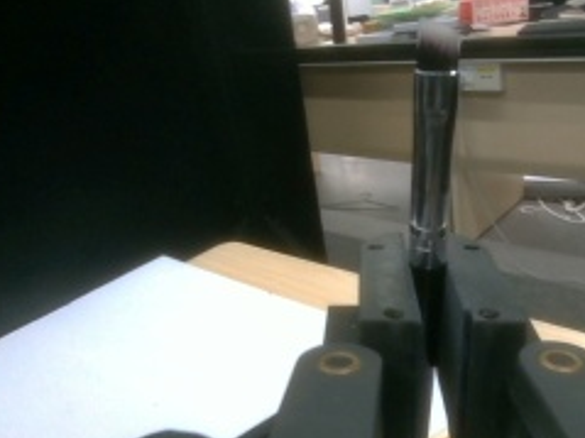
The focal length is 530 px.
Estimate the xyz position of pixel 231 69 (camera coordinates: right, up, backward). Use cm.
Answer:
(-15.0, 38.4, -142.3)

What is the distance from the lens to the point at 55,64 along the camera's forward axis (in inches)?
49.97

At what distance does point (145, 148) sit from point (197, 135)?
0.160 metres

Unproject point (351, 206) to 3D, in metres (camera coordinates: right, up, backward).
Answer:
(0.259, 0.052, -2.280)

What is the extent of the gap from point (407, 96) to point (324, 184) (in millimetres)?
1008

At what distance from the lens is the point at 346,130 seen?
6.004 ft

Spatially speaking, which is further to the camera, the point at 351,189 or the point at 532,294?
the point at 351,189

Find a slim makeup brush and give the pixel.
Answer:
(434, 140)

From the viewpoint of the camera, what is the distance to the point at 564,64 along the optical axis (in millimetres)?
1287

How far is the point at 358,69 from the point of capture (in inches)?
66.35

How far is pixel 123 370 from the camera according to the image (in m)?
0.470

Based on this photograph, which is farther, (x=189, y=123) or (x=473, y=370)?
(x=189, y=123)

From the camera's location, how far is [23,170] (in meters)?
1.231

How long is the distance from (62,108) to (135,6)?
313 mm

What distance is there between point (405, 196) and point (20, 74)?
1.487m

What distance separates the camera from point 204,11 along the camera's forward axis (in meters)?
1.356

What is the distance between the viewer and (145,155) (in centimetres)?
142.8

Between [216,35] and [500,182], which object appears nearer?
[216,35]
